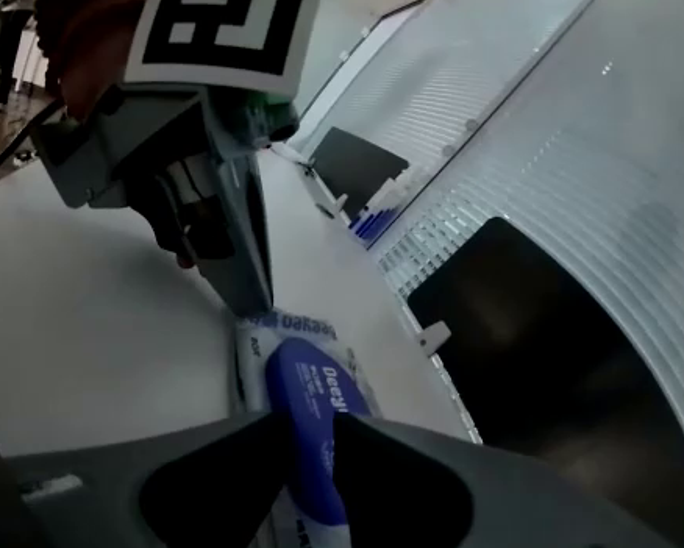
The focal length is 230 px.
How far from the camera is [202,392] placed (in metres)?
0.10

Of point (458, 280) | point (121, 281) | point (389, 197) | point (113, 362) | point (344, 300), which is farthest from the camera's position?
point (389, 197)

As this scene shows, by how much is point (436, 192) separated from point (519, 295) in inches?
12.51

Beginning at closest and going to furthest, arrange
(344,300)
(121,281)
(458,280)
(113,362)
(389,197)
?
1. (113,362)
2. (121,281)
3. (344,300)
4. (458,280)
5. (389,197)

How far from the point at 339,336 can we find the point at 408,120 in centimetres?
77.4

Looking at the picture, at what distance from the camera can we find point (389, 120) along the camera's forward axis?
0.80 metres

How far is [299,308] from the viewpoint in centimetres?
23.4

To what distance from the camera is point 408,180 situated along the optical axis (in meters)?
0.56

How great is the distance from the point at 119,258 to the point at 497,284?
1.478ft

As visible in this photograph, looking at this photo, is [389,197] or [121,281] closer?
[121,281]

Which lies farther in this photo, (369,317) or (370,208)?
(370,208)

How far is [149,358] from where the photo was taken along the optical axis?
97 mm

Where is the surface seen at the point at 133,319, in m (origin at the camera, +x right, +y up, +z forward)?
(-0.120, -0.025, 0.104)

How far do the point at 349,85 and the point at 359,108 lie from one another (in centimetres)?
46.1

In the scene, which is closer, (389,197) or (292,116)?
(292,116)

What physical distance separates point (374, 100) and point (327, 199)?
0.60 metres

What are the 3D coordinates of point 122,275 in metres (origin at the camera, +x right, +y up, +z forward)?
(-0.142, 0.002, 0.116)

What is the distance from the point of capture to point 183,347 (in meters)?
0.12

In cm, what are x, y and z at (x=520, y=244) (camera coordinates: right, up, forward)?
(27.9, 4.9, 33.1)

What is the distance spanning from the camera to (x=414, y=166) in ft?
1.84

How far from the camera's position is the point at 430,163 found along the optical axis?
580 millimetres

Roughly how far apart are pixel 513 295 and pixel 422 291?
0.523 feet

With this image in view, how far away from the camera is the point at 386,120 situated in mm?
820
